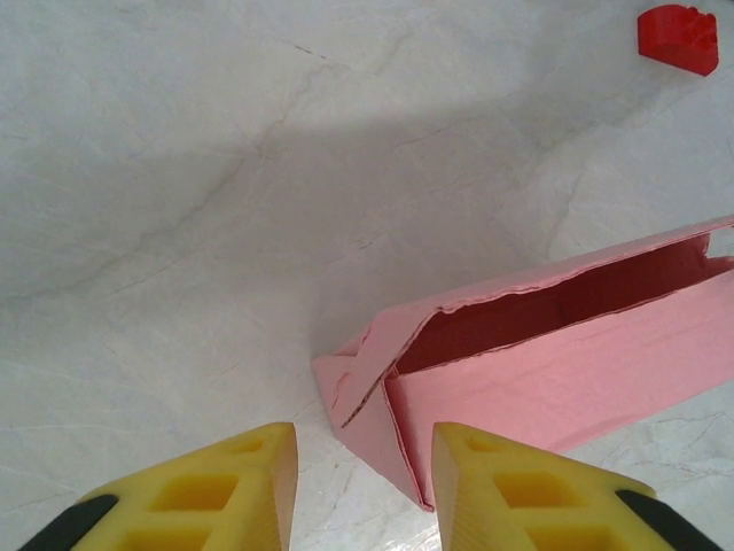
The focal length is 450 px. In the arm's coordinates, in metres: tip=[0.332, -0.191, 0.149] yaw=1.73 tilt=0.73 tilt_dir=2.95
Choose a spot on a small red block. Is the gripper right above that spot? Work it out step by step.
Small red block: at (678, 37)
Spot straight below the gripper: (282, 410)
Offset right in the image ≈ 0.262 m
Offset up in the image ≈ 0.247 m
Image right, in the arm's axes = (cos(yaw), sin(yaw)) = (cos(1.73), sin(1.73)) = (-0.159, 0.987)
Image up, in the arm's axes = (-sin(yaw), cos(yaw)) = (-0.987, -0.159)
Move = offset right × image right + offset up × image up = 0.262 × (-0.159, 0.987) + 0.247 × (-0.987, -0.159) = (-0.285, 0.219) m
New position = tip + move = (0.332, -0.191) + (-0.285, 0.219) = (0.047, 0.028) m
Length of the move = √((-0.285)² + 0.219²) = 0.359 m
Lined up (within 0.02 m)? 0.359 ≥ 0.02, so no
